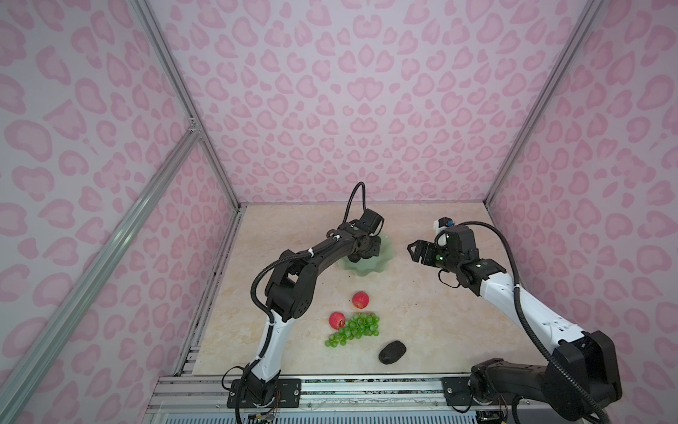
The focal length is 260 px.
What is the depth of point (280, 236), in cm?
112.1
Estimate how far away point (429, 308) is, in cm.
91.4
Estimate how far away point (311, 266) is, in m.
0.564
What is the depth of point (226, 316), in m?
0.907
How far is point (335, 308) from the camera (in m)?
0.915
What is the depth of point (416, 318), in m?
0.887
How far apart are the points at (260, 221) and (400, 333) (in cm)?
75.1
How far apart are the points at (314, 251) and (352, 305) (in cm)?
39.1
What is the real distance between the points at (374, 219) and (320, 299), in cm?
36.2
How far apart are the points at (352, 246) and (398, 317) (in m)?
0.358
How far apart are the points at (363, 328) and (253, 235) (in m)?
0.618
